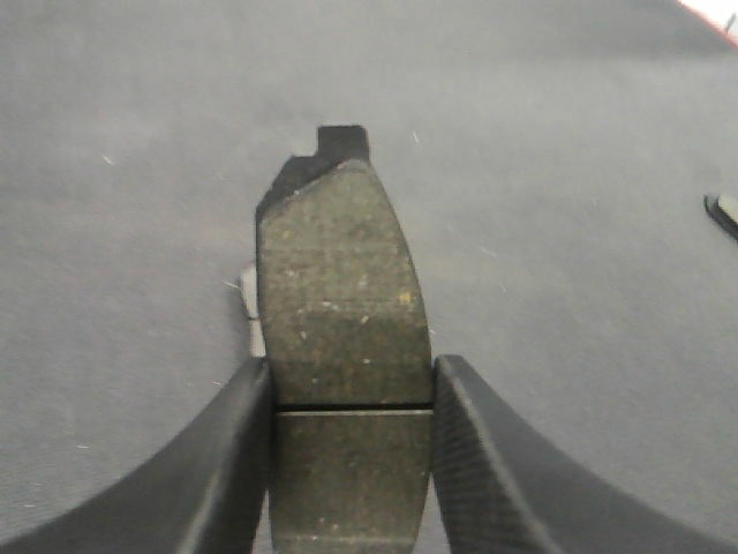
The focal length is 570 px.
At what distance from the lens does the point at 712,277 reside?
50.4 centimetres

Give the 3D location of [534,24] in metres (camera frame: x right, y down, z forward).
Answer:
(0.246, -0.308, 0.776)

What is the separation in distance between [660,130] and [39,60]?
64.9cm

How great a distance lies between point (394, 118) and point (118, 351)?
1.134 ft

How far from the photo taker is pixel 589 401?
0.399 meters

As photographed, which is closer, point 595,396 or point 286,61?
point 595,396

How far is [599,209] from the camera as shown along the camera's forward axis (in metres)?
0.538

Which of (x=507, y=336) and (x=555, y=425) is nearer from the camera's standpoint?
(x=555, y=425)

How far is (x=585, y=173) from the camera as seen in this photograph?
0.570m

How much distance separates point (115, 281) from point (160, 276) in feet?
0.094

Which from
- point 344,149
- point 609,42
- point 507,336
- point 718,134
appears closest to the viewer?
point 344,149

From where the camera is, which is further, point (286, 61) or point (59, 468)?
point (286, 61)

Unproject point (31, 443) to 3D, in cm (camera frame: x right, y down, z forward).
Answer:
(-17.6, 10.5, 31.5)

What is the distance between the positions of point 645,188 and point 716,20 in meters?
0.548

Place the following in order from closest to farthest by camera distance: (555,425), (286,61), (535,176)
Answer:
(555,425) → (535,176) → (286,61)

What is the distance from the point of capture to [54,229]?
408mm

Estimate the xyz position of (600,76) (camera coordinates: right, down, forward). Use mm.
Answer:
(307, -218, 710)

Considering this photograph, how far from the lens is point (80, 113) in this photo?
49.1 cm

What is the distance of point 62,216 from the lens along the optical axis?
1.368 ft

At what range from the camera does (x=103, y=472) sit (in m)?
0.312

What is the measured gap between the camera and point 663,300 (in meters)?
0.475

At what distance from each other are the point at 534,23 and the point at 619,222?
0.375 metres

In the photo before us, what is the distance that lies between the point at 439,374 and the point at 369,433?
0.020m
